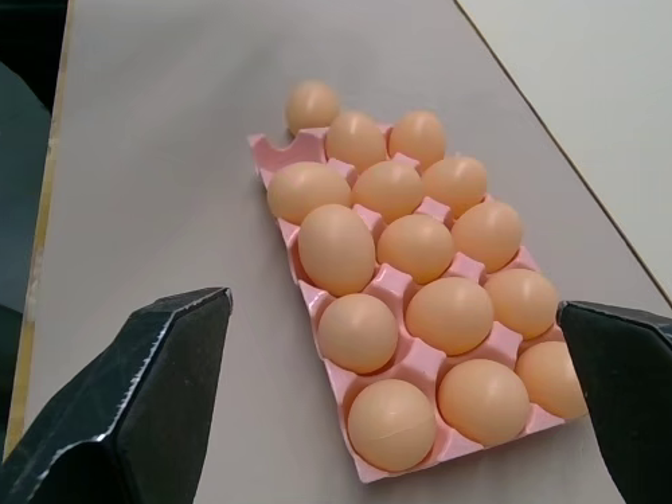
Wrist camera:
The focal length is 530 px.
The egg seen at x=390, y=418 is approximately 1.5 inches in width.
